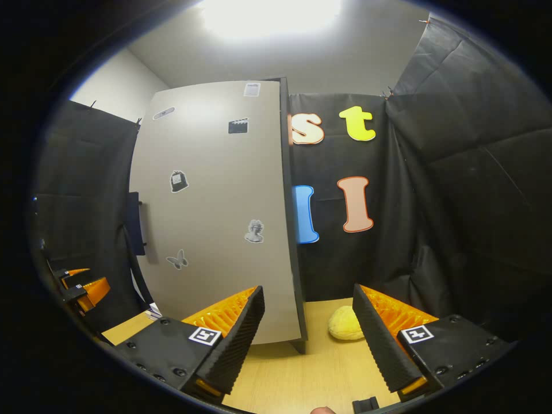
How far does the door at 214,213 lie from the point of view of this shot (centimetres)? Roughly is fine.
Approx. 37 centimetres
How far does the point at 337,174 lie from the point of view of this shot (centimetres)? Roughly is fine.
Approx. 89 centimetres
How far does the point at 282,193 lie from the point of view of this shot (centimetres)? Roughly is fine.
Approx. 37 centimetres
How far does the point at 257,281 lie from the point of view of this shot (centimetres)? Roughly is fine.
Approx. 37 centimetres
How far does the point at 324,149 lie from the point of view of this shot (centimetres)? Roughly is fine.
Approx. 89 centimetres
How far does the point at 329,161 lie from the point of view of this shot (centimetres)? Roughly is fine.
Approx. 89 centimetres
